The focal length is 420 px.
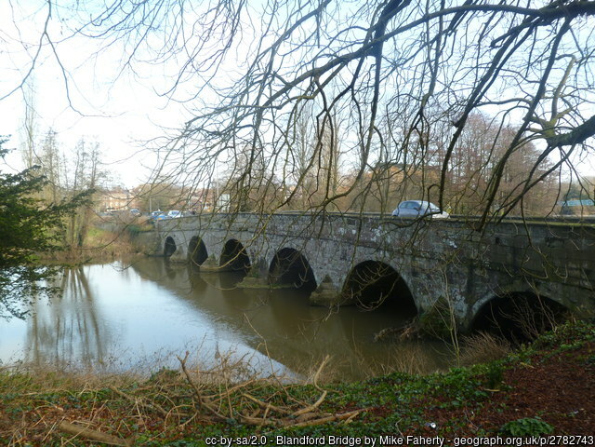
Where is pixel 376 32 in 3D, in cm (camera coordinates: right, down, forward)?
(55, -134, 292)

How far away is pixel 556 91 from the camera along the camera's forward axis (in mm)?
3695

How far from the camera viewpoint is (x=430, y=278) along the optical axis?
9.30 metres

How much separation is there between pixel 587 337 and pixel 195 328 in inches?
372

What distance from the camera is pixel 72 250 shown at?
48.3 ft

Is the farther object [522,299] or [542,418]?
[522,299]

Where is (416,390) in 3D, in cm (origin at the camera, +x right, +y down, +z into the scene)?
(128, 179, 446)

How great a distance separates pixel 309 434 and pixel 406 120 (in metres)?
2.93

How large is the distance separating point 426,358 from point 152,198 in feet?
23.4

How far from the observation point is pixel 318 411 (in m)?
4.13

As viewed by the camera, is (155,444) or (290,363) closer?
(155,444)

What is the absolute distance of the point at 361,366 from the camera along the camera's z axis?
8.63 meters

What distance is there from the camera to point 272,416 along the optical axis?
4062mm

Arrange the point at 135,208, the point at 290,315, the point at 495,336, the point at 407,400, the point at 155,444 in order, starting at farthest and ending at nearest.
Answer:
1. the point at 290,315
2. the point at 495,336
3. the point at 407,400
4. the point at 155,444
5. the point at 135,208

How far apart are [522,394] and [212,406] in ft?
9.57

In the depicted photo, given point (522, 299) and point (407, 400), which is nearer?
point (407, 400)

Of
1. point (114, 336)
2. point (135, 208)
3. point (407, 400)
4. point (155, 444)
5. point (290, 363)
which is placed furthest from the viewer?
point (114, 336)

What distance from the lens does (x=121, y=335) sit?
11.2 metres

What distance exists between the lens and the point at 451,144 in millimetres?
2748

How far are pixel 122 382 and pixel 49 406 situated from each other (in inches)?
63.4

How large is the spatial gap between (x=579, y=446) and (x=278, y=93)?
9.72ft

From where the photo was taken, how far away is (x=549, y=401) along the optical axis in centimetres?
351

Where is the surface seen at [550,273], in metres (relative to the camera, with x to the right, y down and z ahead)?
(3.95, 0.78, 6.50)
